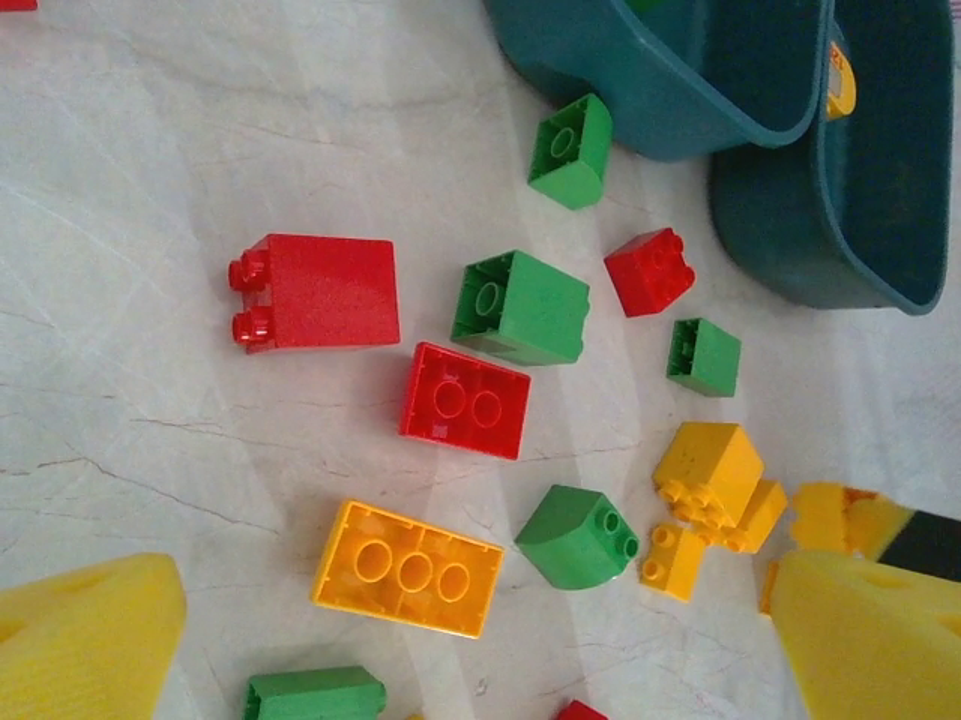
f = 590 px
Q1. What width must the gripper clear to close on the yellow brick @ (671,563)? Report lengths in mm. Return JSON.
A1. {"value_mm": 26}

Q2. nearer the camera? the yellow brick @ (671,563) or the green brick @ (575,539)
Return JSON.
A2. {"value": "green brick"}

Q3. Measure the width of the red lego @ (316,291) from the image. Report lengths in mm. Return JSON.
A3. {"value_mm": 31}

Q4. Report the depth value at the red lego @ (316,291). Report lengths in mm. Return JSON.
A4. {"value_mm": 166}

